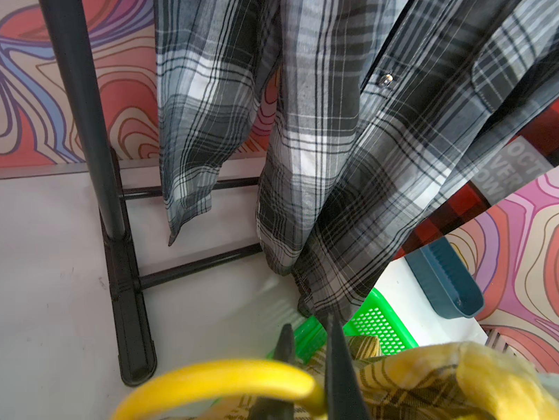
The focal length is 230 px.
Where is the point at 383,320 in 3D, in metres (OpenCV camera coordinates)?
(0.195, 0.193, 0.426)

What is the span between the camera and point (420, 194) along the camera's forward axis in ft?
0.78

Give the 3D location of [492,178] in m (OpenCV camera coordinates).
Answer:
(0.286, -0.040, 0.293)

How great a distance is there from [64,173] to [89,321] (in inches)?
10.09

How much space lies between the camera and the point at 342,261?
12.89 inches

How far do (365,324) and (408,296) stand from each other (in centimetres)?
21.5

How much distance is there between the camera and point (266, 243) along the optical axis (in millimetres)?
409

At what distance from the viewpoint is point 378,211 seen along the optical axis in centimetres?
27.2

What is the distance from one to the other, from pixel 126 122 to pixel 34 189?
0.17m

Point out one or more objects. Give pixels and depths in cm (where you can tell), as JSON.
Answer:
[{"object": "yellow hanger", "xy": [220, 378]}, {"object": "bright metal snap", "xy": [386, 80], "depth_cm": 22.1}]

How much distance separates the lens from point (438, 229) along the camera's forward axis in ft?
1.18

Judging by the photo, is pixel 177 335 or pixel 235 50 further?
pixel 177 335

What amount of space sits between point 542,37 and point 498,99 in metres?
0.04

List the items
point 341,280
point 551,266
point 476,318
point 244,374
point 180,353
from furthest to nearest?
1. point 476,318
2. point 551,266
3. point 180,353
4. point 341,280
5. point 244,374

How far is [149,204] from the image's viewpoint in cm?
46.6

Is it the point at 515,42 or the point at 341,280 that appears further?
the point at 341,280

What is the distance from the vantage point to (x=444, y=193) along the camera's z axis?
0.27m

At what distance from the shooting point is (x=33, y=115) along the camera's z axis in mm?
389
